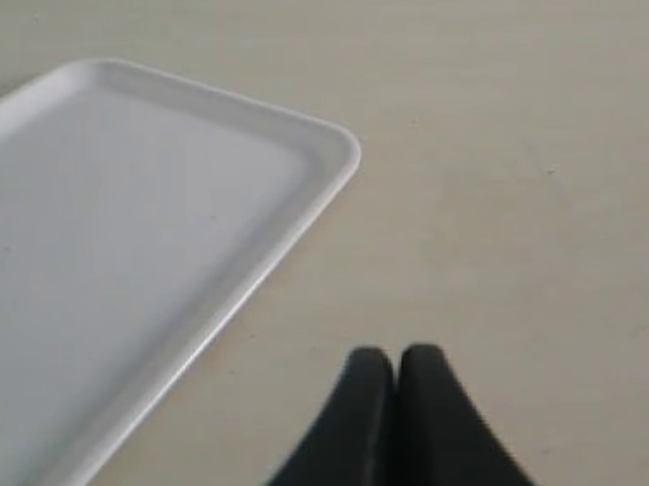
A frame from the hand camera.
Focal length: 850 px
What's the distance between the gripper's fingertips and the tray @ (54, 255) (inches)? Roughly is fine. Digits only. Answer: 12
